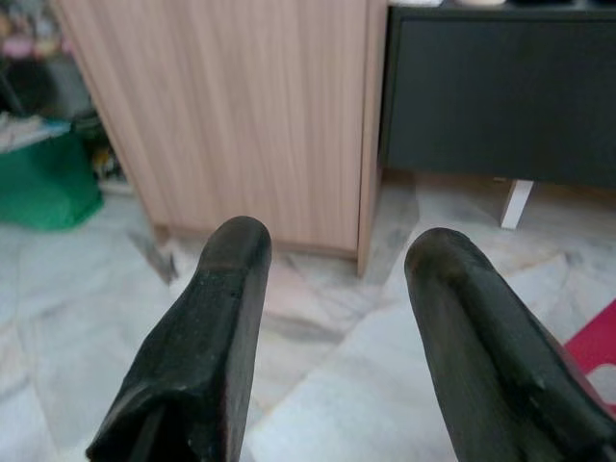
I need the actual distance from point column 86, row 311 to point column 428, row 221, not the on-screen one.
The estimated distance from point column 428, row 221 to point column 86, row 311 is 89.3cm.
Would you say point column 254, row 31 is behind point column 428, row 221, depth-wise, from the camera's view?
nope
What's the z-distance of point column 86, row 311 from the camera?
Relative to the camera, point column 86, row 311 sits at a depth of 88.9cm.
